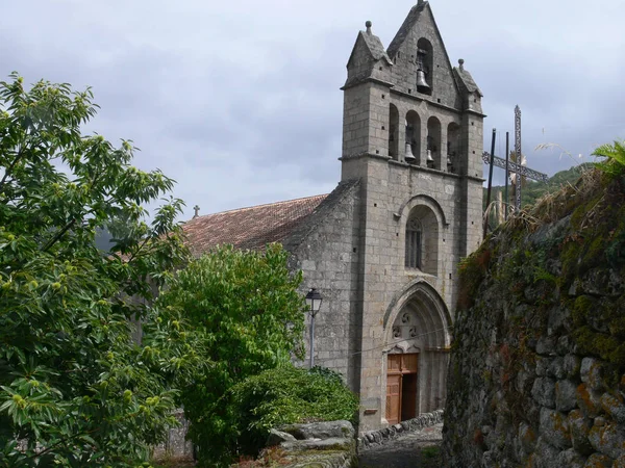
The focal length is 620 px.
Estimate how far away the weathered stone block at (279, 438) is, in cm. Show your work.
Opposite edges: (268, 434), (296, 441)
Actual size: about 35.1 cm
Apparent size = sqrt((296 - 268)^2 + (441 - 434)^2) = 29 px
Distance = focal length * actual size / apparent size = 620 * 35.1 / 29 = 750.4 cm
